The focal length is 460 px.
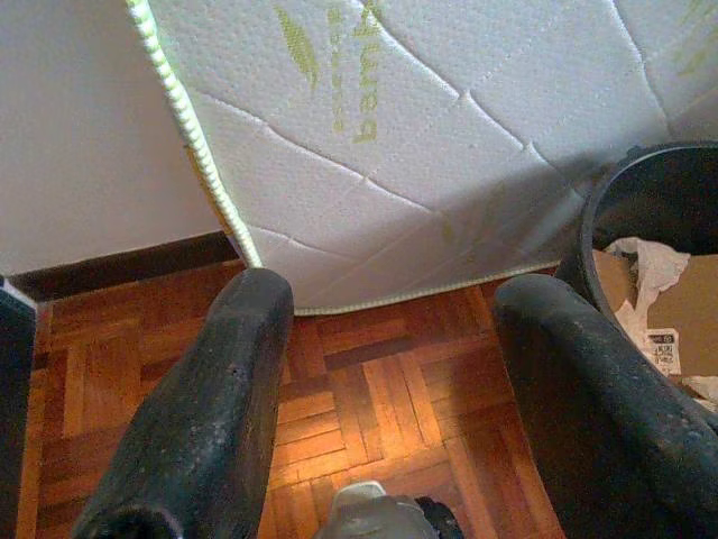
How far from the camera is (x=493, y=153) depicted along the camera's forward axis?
40.9 centimetres

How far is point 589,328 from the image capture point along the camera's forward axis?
0.238 feet

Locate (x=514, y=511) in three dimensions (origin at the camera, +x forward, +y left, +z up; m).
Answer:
(0.533, -0.181, -0.287)

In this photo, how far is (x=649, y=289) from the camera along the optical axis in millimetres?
488

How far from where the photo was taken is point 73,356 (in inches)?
24.80

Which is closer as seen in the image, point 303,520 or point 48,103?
point 48,103

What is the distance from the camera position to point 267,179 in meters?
0.37

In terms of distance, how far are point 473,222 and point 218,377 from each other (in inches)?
18.57

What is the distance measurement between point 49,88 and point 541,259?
0.60 m

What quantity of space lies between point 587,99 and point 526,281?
35.3cm

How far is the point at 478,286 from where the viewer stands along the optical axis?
67.2 centimetres

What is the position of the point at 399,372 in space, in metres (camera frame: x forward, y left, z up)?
(0.617, -0.052, -0.140)

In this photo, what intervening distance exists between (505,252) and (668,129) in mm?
221

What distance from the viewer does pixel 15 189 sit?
0.48m

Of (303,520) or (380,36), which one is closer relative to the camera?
(380,36)

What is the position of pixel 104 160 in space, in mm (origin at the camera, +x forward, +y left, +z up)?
(476, 270, 114)

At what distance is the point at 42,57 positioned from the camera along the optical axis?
0.37 metres

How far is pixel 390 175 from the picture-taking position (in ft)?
1.32

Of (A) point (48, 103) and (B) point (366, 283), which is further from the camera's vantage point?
(B) point (366, 283)

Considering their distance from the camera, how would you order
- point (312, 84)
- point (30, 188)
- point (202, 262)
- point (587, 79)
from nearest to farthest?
point (312, 84), point (587, 79), point (30, 188), point (202, 262)

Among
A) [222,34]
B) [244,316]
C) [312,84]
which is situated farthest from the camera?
[312,84]

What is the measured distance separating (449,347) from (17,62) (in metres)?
0.56

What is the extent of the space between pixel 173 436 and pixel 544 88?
1.245 ft
